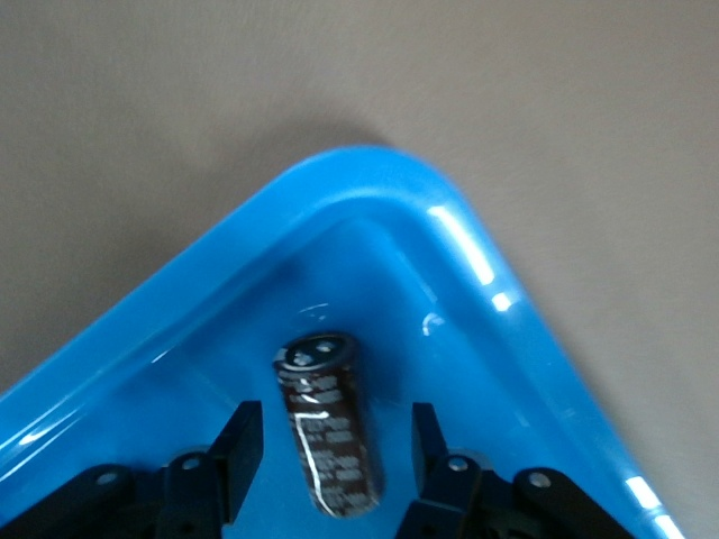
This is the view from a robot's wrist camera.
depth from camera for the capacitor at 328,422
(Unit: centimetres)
Maybe 13.3 centimetres.

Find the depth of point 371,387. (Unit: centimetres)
I'd say 16.0 centimetres.

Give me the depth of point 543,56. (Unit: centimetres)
Close to 14.1 centimetres.

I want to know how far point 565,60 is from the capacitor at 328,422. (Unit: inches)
It's about 5.5 inches.

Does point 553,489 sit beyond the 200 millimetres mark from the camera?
No

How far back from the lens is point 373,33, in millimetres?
Somewhere near 134 millimetres.

